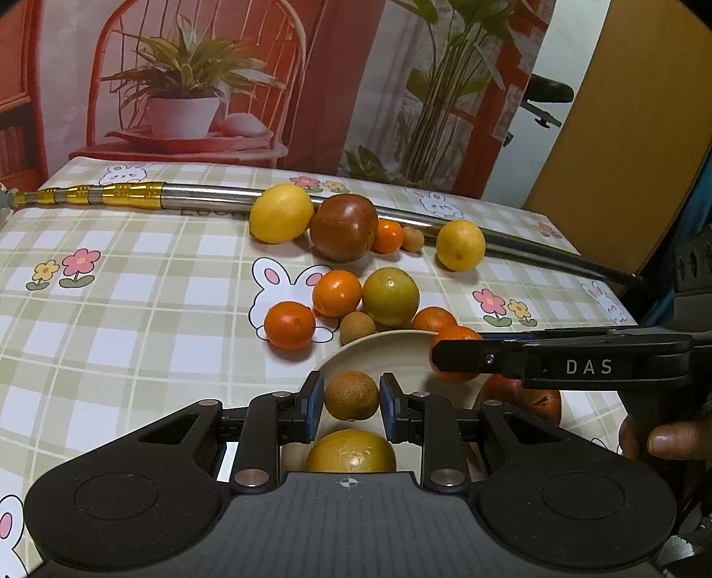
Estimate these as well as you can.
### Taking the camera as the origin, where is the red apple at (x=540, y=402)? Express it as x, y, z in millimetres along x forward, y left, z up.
(150, -103, -55)

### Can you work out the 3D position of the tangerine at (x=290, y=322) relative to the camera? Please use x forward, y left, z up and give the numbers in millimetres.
(211, 37, -14)

